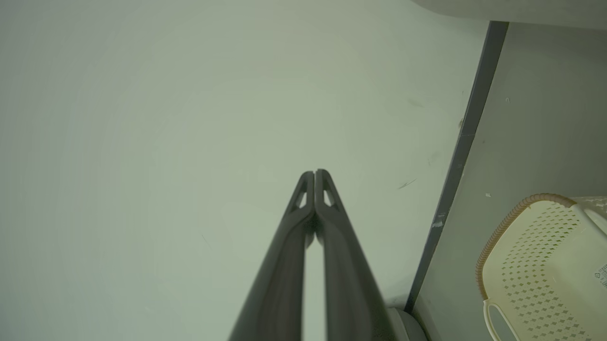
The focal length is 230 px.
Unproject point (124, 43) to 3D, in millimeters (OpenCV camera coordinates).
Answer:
(-340, -276, 425)

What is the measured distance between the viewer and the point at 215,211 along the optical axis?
1.881 ft

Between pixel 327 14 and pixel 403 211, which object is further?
pixel 403 211

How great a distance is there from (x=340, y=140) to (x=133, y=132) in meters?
0.448

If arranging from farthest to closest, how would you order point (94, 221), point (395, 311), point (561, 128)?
point (395, 311) → point (94, 221) → point (561, 128)

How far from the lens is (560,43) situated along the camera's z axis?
0.349 meters

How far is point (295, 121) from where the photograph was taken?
519mm

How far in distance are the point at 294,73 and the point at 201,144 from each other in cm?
25.1

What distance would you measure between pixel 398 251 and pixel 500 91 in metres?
0.464

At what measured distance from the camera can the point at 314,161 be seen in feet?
1.835

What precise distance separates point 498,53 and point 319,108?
38.8 cm

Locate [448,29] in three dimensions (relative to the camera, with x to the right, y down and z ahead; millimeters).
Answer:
(304, -341, 484)

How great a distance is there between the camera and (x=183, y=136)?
1.644 ft

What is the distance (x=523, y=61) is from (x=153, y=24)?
2.279 ft

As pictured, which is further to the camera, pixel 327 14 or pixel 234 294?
pixel 234 294

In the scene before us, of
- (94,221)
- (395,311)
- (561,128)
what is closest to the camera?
(561,128)

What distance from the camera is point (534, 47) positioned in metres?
0.393

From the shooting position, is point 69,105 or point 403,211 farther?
point 403,211

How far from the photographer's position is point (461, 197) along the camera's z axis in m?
0.627

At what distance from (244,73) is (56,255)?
2.092 feet

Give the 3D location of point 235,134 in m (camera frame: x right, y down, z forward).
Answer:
(-0.153, -0.121, 0.515)

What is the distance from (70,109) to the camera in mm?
448

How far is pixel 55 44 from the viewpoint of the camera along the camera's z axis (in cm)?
40.5
